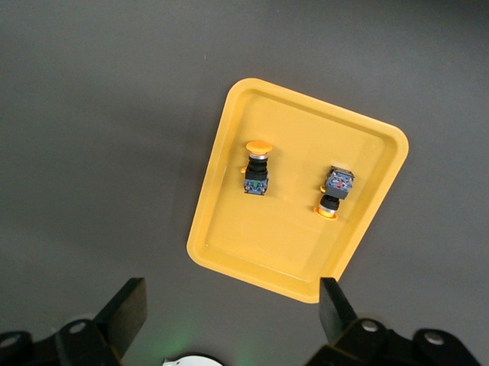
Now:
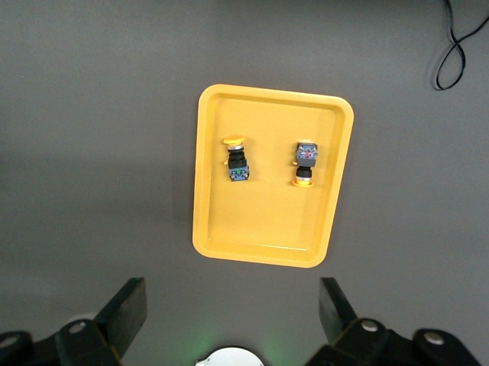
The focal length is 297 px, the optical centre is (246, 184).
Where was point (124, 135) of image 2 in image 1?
[134, 111]
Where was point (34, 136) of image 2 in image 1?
[33, 89]
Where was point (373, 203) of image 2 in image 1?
[398, 252]
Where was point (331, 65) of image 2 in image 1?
[396, 86]
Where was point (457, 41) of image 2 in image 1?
out of view
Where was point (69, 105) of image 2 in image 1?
[77, 62]
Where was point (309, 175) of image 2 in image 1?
[335, 207]
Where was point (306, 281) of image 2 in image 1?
[300, 315]
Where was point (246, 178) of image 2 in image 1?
[262, 192]
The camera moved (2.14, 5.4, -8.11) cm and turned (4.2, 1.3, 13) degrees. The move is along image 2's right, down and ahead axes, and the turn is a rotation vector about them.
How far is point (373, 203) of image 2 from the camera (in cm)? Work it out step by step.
In image 1: (398, 252)
Lens distortion: small
Without the rotation = (398, 252) rotated by (-4.2, -1.3, -13) degrees = (406, 239)
Shift in y = 239 − 203 = 36 px
Pixels from centre = 239 − 184 = 55 px
Depth = (focal length × move down − pixels from centre × move ahead) / shift = (297 × 5.4 − 55 × (-8.11)) / 36 = (1603.8 − (-446.05)) / 36 = 2049.85 / 36 = 56.9 cm
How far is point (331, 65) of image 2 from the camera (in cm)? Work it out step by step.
In image 1: (396, 86)
Lens distortion: small
Without the rotation = (396, 86) rotated by (-4.2, -1.3, -13) degrees = (362, 81)
Shift in x = 362 − 331 = 31 px
Pixels from centre = 362 − 246 = 116 px
Depth = (focal length × move right − pixels from centre × move ahead) / shift = (297 × 2.14 − 116 × (-8.11)) / 31 = (635.58 − (-940.76)) / 31 = 1576.34 / 31 = 50.8 cm
